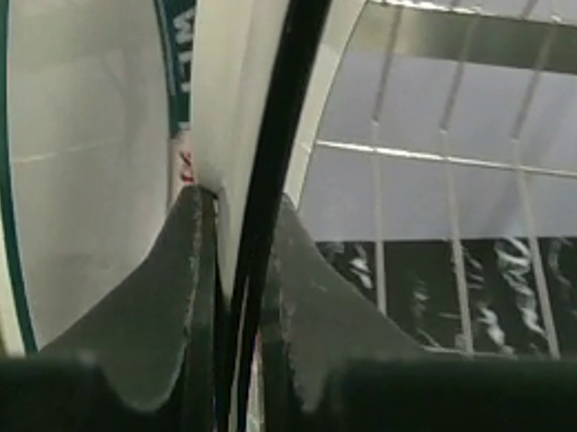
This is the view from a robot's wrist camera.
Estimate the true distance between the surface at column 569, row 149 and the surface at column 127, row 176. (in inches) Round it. Around 19 inches.
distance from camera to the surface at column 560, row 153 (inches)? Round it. Around 27 inches.
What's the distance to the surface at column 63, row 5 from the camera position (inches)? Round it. Around 9 inches.
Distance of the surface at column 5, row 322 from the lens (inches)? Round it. Around 6 inches.
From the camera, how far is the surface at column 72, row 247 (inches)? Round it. Around 9 inches.
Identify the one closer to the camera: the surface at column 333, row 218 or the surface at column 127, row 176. The surface at column 127, row 176.
